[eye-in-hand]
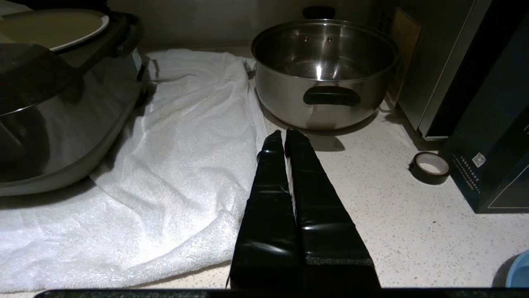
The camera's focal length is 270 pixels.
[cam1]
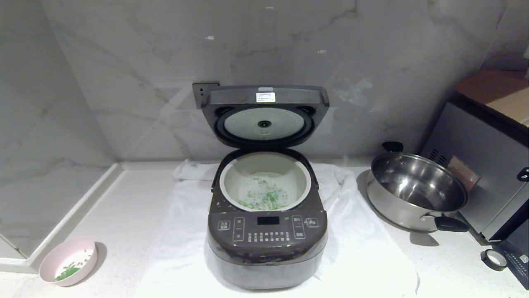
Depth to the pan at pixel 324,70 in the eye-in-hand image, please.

approx. 562 millimetres

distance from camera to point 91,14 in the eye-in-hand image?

approx. 451 millimetres

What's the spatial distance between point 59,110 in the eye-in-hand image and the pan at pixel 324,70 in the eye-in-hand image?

approx. 460 millimetres

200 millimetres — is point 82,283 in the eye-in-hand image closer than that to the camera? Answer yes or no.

no

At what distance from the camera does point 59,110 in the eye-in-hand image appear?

approx. 306 millimetres

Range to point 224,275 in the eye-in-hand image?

approx. 303 millimetres

